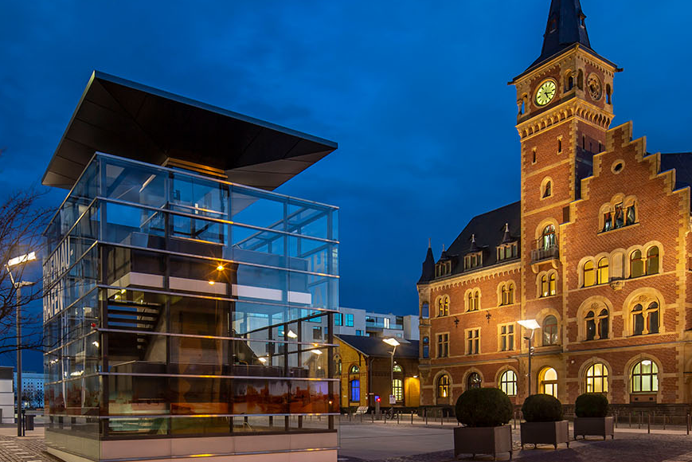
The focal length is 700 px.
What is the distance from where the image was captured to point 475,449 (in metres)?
18.2

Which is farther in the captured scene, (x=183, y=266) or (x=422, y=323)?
(x=422, y=323)

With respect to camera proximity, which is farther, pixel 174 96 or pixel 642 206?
pixel 642 206

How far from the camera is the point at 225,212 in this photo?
1757 cm

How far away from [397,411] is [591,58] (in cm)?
3092

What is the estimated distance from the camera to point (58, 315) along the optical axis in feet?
60.9

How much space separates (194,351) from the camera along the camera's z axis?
1633cm

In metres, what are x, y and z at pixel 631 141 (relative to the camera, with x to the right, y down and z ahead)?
(19.68, -6.23, 49.56)

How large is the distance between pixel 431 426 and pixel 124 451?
24.5m

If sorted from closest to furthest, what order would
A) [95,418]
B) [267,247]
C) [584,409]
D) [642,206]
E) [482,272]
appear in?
1. [95,418]
2. [267,247]
3. [584,409]
4. [642,206]
5. [482,272]

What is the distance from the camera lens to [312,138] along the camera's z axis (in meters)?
18.7

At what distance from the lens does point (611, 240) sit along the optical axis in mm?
49946

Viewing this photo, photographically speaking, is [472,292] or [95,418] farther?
[472,292]

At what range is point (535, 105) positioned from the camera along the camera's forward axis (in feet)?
188

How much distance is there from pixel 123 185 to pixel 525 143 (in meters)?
46.8

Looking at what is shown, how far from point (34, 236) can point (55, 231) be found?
10.5m

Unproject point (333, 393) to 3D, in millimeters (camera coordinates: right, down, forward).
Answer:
(-364, 4341, 18801)

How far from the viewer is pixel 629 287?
1901 inches

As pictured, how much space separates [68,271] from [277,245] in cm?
562

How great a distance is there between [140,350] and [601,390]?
41.7m

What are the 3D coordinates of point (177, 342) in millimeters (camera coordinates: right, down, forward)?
(-3920, 2572, 15985)

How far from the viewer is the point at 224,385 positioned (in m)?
16.7

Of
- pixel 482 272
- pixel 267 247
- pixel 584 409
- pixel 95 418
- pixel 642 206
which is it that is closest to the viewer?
pixel 95 418
